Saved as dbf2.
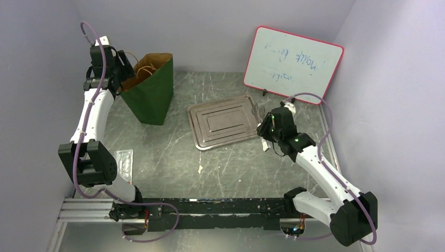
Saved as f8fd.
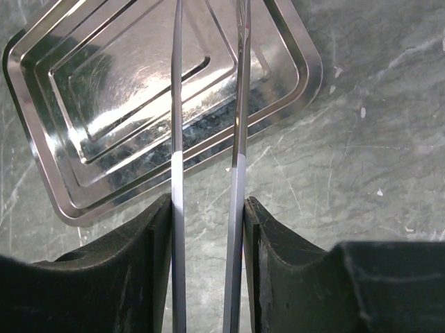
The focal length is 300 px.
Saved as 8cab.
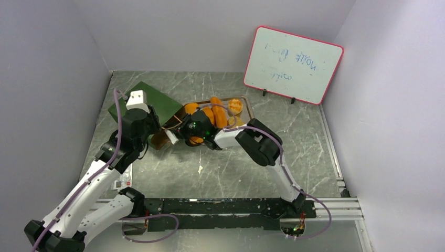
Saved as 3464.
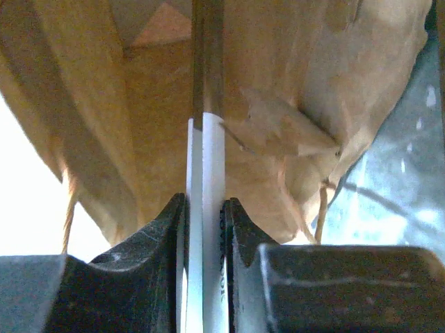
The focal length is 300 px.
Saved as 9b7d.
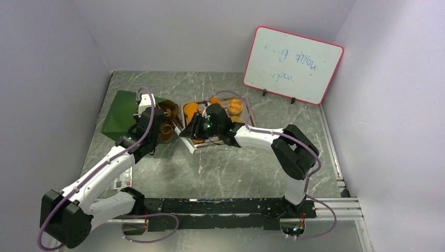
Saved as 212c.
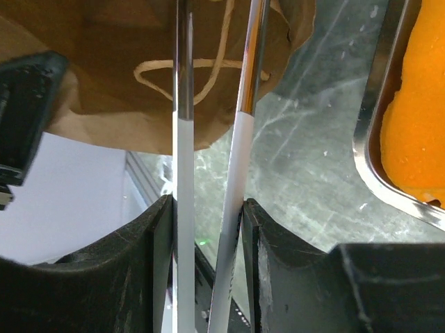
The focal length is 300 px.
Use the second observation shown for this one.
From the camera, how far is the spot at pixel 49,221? 394 mm
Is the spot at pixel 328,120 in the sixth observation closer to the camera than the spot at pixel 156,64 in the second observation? yes
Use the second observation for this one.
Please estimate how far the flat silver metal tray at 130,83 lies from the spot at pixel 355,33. 227 mm
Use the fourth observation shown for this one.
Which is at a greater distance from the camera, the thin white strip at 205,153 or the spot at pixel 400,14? the thin white strip at 205,153
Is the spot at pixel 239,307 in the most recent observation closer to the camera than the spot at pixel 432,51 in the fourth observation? no
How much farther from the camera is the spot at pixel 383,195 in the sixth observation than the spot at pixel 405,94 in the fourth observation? 73 mm
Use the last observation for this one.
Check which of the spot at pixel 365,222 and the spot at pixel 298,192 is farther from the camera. the spot at pixel 298,192
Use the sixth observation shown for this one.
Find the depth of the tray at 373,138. 186 mm
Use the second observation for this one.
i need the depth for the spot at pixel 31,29 376 mm
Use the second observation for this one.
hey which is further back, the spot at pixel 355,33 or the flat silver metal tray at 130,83 the flat silver metal tray at 130,83
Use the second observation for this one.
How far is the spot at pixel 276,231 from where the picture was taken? 96 mm
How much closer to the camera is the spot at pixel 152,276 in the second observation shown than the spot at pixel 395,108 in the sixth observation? 59 mm
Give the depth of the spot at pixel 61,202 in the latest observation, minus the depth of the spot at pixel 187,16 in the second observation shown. 323 mm
